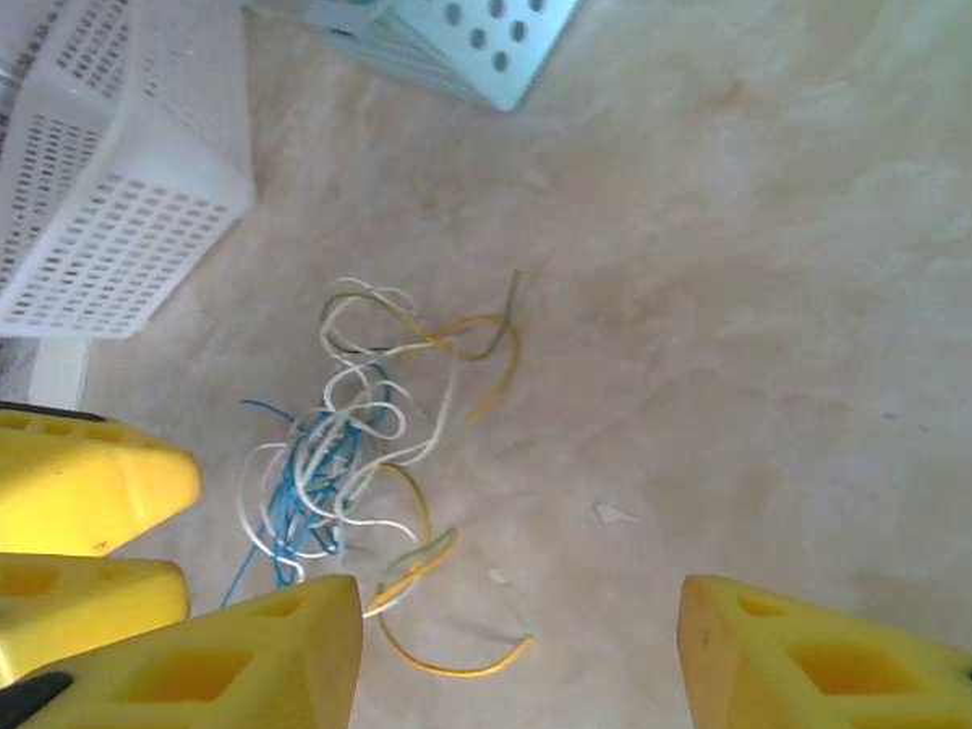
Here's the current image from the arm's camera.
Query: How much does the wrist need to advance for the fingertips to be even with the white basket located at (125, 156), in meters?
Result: 0.308
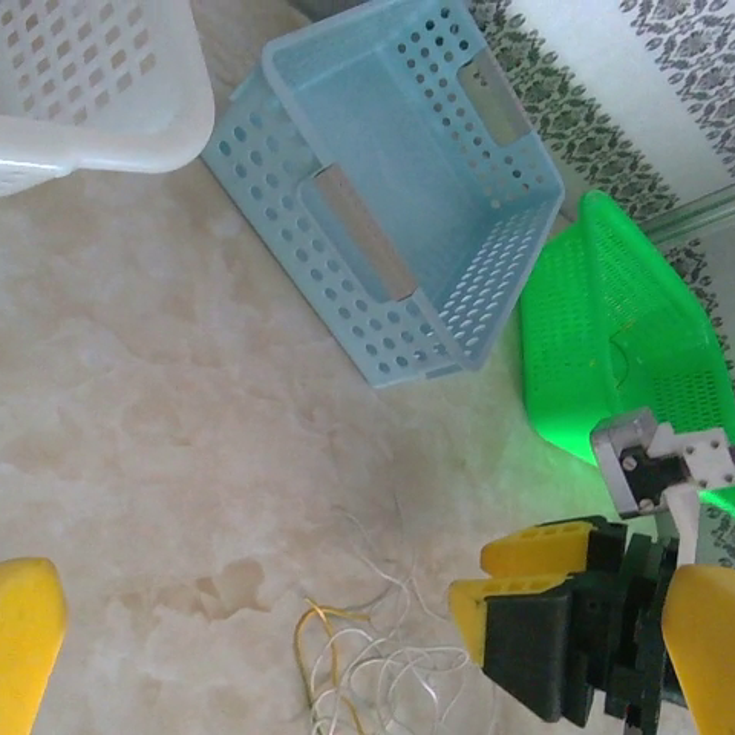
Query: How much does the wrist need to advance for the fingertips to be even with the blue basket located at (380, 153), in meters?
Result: 0.448
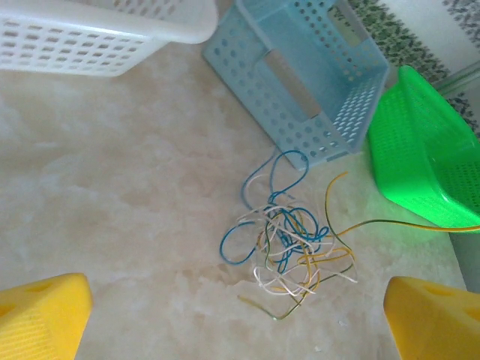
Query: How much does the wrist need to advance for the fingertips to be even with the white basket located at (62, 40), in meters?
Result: 0.129
